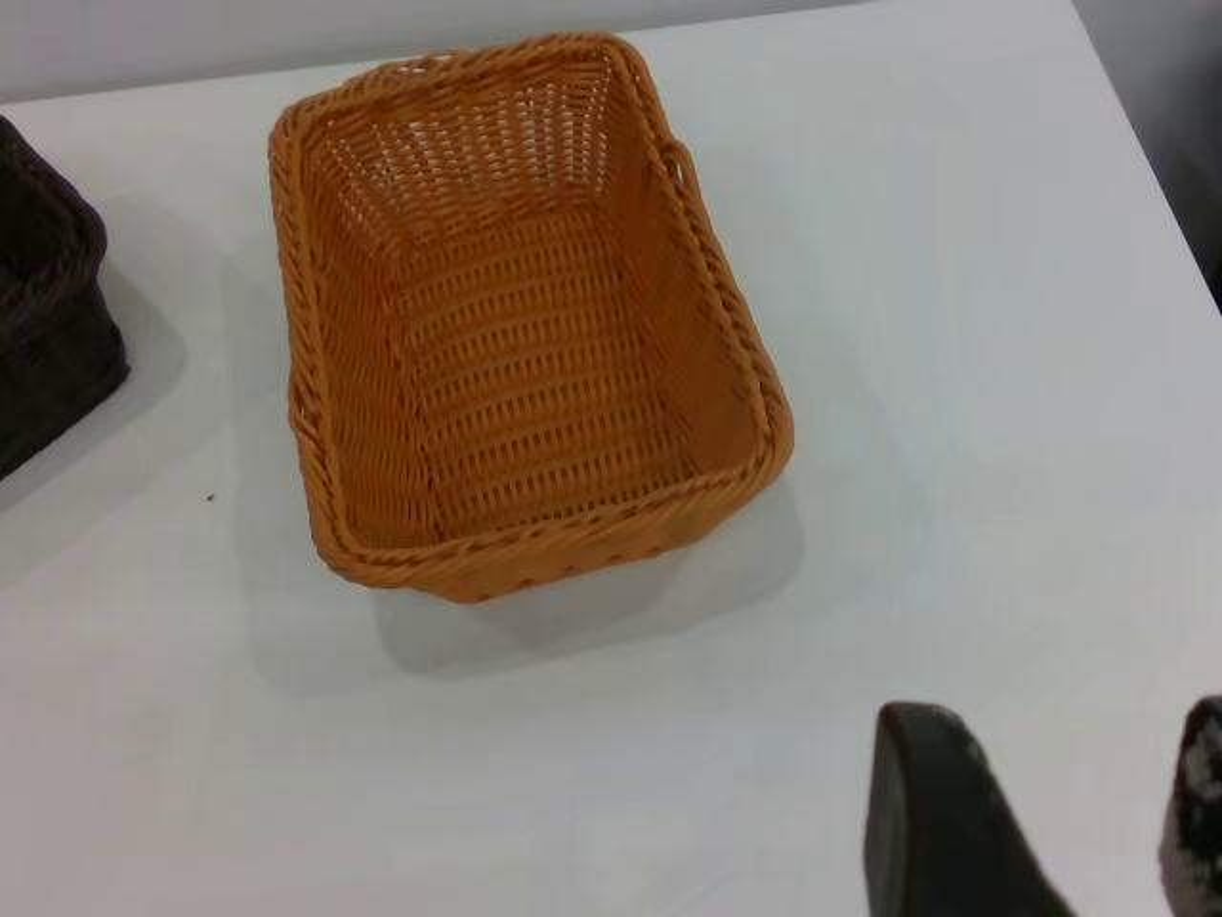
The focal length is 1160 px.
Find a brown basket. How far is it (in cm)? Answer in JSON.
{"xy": [518, 316], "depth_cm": 60.0}
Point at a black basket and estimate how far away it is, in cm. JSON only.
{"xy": [48, 308], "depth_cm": 53.2}
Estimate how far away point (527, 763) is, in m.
0.483
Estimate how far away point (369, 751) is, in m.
0.492
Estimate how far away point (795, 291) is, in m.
0.599
